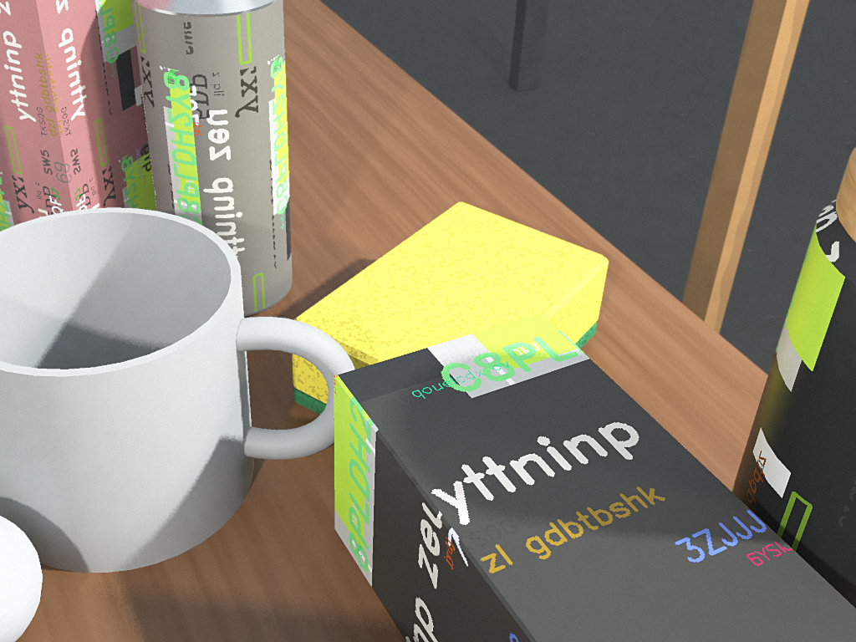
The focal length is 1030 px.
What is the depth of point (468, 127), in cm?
58.3
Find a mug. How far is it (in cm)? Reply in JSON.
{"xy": [145, 419], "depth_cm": 28.9}
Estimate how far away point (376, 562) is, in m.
0.308
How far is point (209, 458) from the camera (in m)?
0.315
